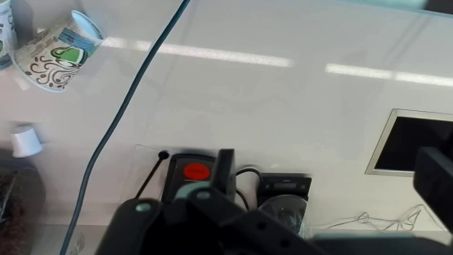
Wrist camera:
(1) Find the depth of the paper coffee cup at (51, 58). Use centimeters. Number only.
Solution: 50.8
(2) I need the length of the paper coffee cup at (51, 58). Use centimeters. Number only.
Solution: 13.0
